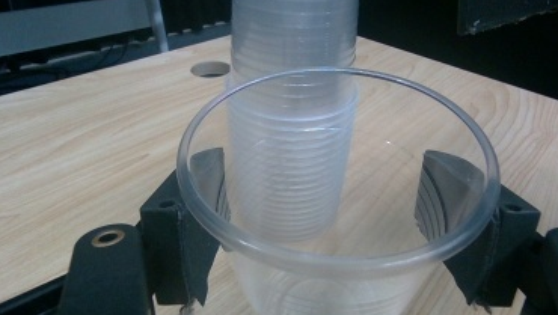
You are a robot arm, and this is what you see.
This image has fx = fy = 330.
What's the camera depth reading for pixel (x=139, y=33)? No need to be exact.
Maybe 1.98 metres.

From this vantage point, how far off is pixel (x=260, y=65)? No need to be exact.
Roughly 0.14 metres.

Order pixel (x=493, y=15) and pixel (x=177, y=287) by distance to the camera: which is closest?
That's pixel (x=177, y=287).

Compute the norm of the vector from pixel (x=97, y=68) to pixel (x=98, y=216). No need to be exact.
Around 1.87 metres.

